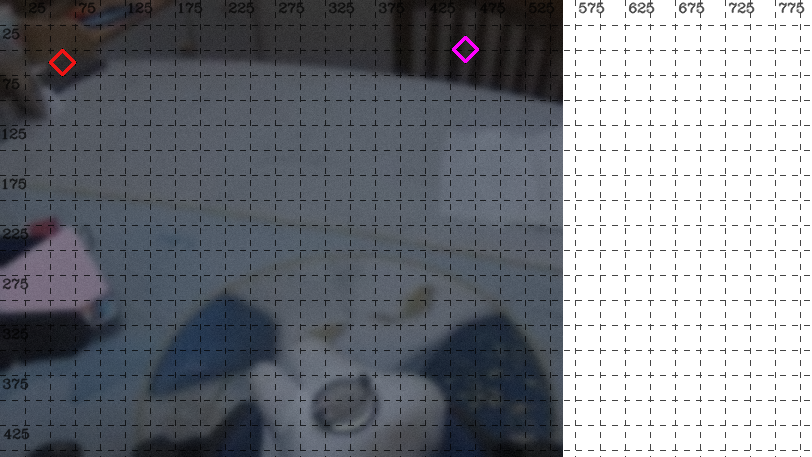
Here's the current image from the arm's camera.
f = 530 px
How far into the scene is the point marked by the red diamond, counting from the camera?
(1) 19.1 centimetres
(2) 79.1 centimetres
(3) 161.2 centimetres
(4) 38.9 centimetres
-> (2)
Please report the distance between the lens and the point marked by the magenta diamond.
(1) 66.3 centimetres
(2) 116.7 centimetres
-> (2)
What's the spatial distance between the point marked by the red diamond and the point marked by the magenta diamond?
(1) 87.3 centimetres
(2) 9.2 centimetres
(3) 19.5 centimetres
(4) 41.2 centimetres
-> (1)
